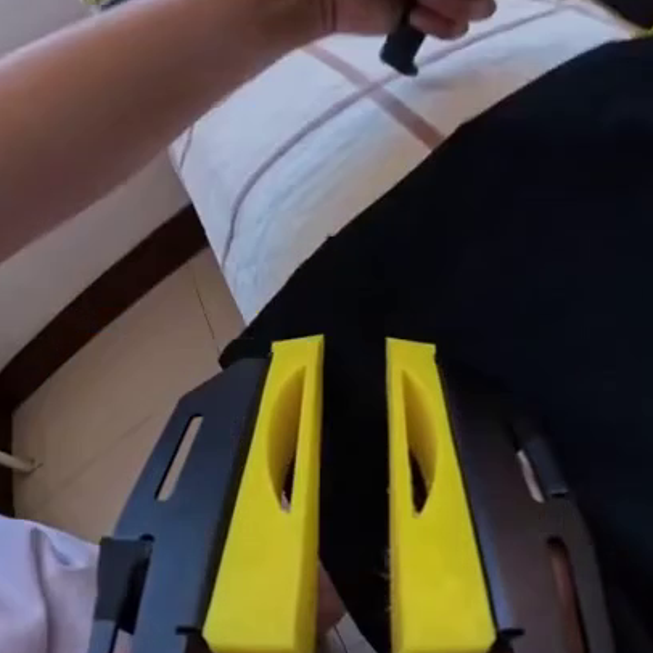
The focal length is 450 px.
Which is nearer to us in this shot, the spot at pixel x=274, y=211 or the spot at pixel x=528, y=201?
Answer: spot at pixel x=528, y=201
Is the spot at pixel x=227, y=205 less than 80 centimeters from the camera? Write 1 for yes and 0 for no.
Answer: 1
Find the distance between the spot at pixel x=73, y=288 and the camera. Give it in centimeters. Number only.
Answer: 128.5
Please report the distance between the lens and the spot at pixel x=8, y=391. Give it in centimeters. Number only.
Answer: 137.6
